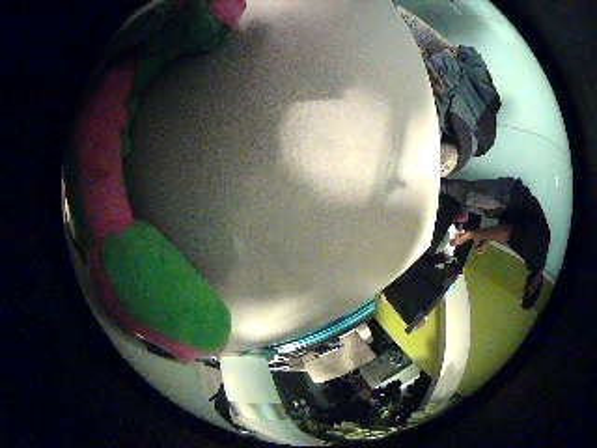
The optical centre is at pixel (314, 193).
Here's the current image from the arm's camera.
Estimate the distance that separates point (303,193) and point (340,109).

About 0.048 metres apart.

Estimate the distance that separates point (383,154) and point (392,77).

About 0.058 metres apart.

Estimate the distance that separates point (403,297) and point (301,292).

About 0.823 metres apart.

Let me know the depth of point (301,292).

Estimated at 0.089 metres.

